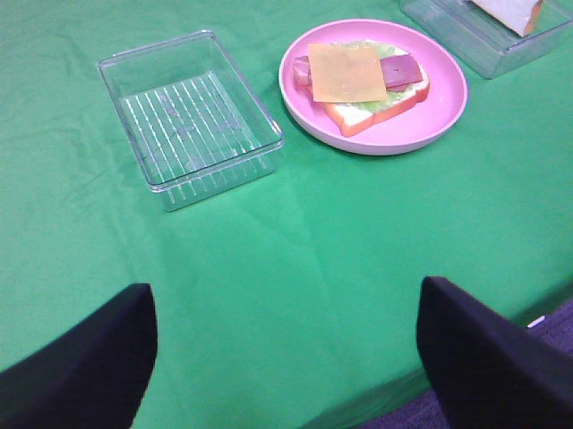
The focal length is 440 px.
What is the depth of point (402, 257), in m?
0.407
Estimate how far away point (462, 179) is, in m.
0.462
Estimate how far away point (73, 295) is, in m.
0.376
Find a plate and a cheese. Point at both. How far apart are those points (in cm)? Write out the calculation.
Plate: pixel (414, 129), depth ≈ 49.3 cm
Cheese: pixel (346, 71), depth ≈ 49.8 cm
Difference in the image plane ≈ 9.9 cm
Depth difference = 49.8 - 49.3 = 0.5 cm
Straight-line distance = √(difference in the image plane² + depth difference²) = √(9.9² + 0.5²) = 9.9 cm
